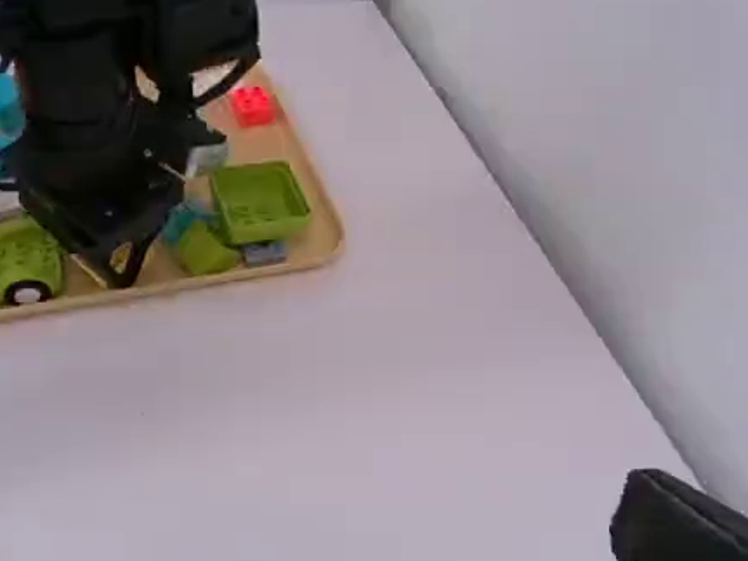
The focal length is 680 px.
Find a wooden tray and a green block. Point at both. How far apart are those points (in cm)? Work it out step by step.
Wooden tray: at (314, 249), depth ~ 53.3 cm
Green block: at (198, 249), depth ~ 48.8 cm
Difference in the image plane ~ 8.5 cm
Depth difference = 53.3 - 48.8 = 4.5 cm
Distance = sqrt(difference in the image plane**2 + depth difference**2) = sqrt(8.5**2 + 4.5**2) = 9.6 cm
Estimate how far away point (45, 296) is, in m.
0.461
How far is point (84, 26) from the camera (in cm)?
31.4
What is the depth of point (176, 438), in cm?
41.9
